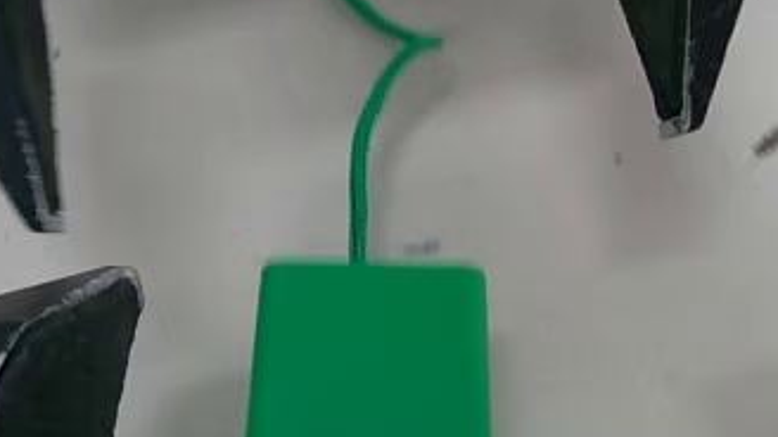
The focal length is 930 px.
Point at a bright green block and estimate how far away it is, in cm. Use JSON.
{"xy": [371, 357], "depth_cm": 11.1}
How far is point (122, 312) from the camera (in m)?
0.097
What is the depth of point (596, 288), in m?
0.139
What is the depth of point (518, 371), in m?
0.133
